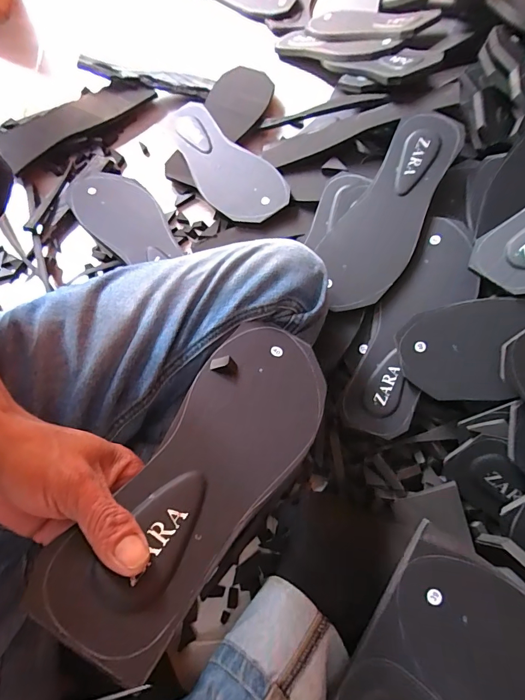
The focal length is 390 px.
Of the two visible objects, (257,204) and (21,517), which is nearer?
(21,517)

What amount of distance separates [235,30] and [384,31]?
0.409m

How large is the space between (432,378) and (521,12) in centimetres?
49.1

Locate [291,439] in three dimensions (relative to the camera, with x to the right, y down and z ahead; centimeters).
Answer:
(2.1, 6.6, 28.4)

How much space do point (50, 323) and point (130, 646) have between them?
10.96 inches

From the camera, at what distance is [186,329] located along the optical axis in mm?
352

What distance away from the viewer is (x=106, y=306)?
37.3 centimetres

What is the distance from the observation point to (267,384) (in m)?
0.315

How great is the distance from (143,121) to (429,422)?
62.9 centimetres

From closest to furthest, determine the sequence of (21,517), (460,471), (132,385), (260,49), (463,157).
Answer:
(21,517) < (132,385) < (460,471) < (463,157) < (260,49)

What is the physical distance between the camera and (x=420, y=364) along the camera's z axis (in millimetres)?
403

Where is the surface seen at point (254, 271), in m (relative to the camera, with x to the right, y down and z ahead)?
(-0.007, -0.073, 0.360)

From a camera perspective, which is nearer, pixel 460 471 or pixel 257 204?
pixel 460 471

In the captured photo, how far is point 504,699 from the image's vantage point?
0.279 m

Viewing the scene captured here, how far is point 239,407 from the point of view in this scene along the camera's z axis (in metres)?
0.293

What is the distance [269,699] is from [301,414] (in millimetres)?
209

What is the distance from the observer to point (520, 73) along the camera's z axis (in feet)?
1.369

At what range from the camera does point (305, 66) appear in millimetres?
657

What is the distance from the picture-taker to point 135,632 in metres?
0.184

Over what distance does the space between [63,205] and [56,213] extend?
0.61 inches

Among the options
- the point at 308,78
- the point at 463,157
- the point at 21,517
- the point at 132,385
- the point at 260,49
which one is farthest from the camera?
the point at 260,49

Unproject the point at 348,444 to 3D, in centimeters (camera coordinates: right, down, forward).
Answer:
(9.5, 10.5, 42.9)

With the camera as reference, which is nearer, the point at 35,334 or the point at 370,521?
the point at 35,334
